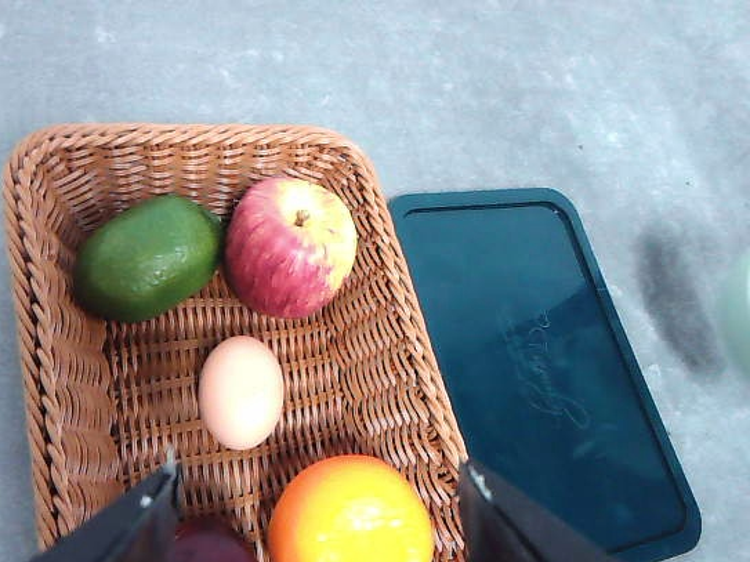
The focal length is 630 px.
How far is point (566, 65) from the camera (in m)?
0.57
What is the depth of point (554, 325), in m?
0.45
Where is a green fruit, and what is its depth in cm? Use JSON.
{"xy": [156, 254], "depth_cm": 31.0}
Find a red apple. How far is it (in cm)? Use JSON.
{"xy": [290, 242], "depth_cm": 31.6}
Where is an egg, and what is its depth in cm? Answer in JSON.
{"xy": [242, 376], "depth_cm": 31.4}
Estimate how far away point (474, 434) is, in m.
0.39
